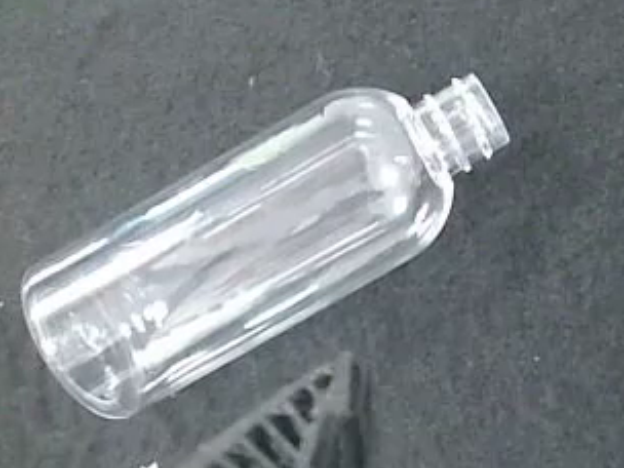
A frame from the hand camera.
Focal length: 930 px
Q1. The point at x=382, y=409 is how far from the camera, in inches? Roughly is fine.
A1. 8

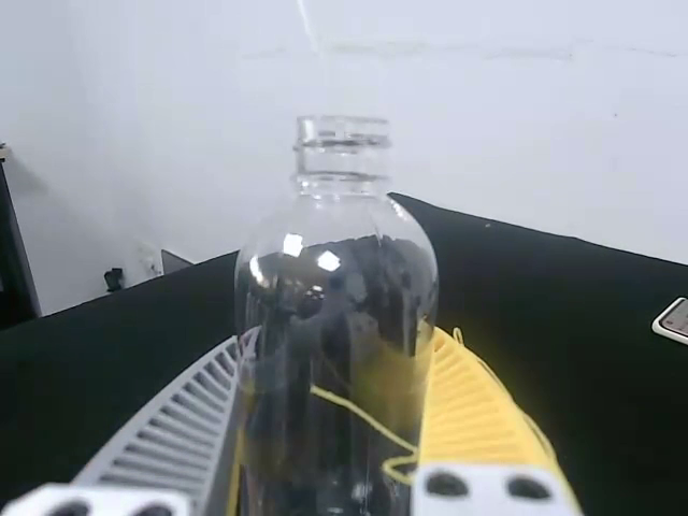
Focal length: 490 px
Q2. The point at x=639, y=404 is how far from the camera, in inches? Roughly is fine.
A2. 13

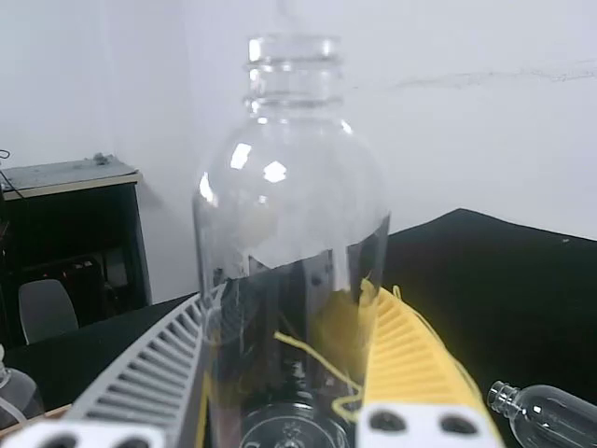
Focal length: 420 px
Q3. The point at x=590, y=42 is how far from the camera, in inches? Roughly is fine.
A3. 13

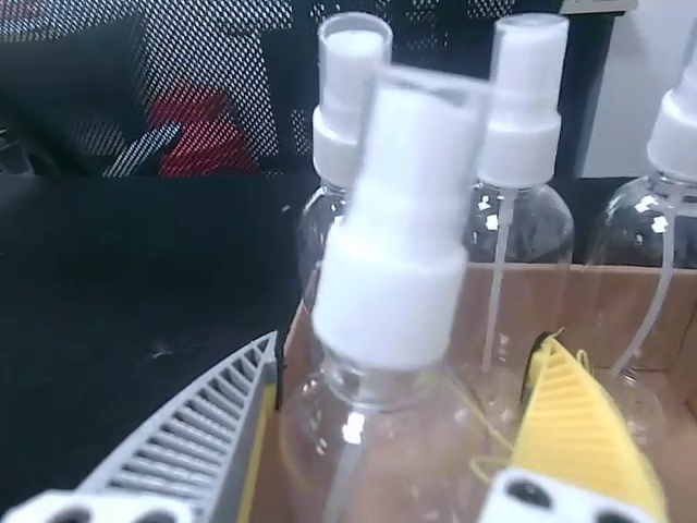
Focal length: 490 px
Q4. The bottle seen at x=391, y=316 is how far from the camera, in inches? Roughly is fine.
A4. 4

